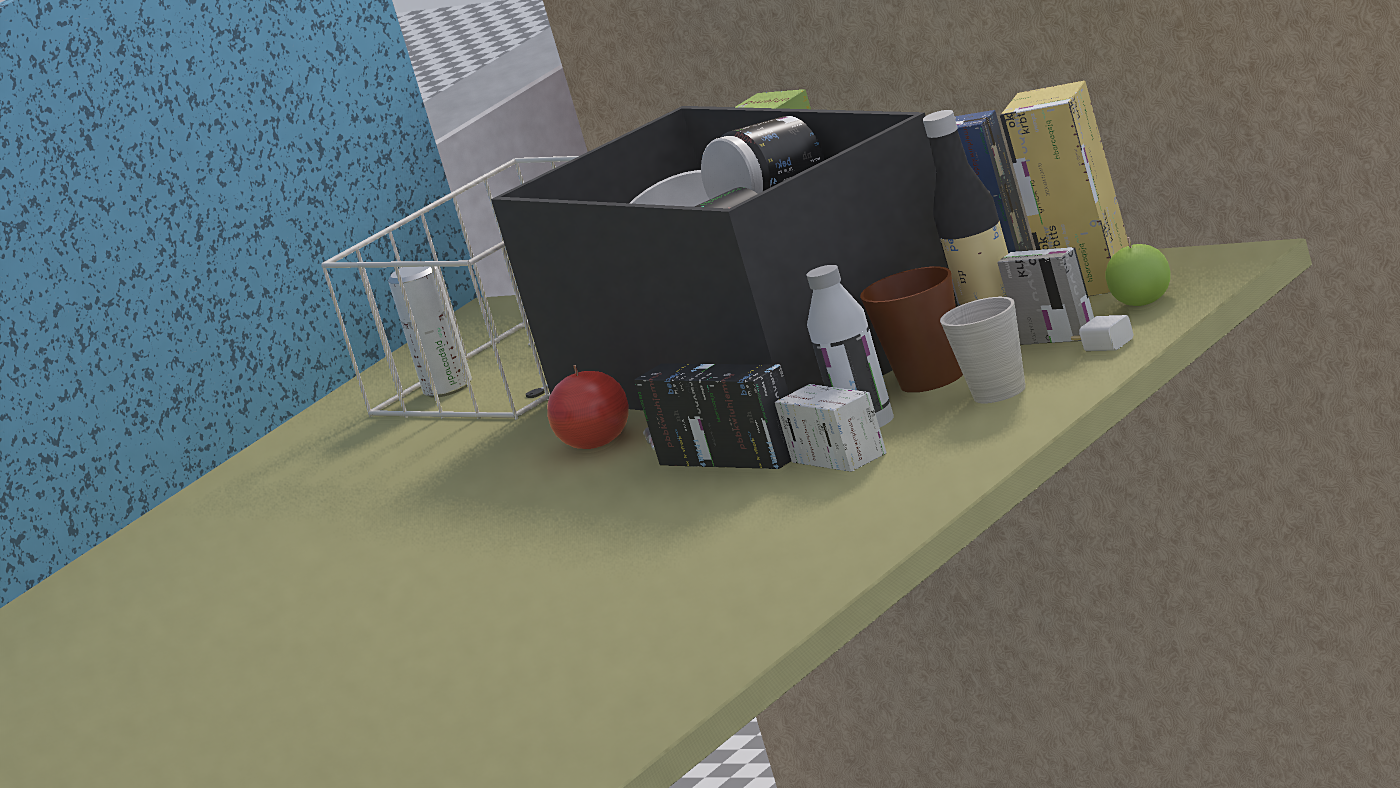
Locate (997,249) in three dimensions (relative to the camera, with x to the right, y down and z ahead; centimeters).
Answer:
(28.6, -13.9, 497.0)

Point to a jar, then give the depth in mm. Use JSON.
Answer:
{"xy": [759, 156], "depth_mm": 5080}

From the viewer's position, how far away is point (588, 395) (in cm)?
500.8

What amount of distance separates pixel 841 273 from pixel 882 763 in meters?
1.182

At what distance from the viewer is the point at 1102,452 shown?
5652 millimetres

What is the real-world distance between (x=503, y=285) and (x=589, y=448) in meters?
1.892

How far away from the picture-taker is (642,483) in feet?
16.075

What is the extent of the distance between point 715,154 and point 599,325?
0.204m

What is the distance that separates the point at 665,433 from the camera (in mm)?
4912

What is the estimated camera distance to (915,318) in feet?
16.046

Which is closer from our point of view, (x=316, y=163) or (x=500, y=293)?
(x=316, y=163)

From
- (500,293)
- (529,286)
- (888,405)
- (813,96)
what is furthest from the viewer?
(500,293)

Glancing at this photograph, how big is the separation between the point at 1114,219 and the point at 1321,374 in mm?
472

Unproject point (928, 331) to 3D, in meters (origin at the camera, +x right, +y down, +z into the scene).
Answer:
(0.216, -0.059, 4.898)

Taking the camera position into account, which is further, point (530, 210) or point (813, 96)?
point (813, 96)

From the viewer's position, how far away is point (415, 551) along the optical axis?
489.7cm

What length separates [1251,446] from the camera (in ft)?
18.164

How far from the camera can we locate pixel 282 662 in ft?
15.410
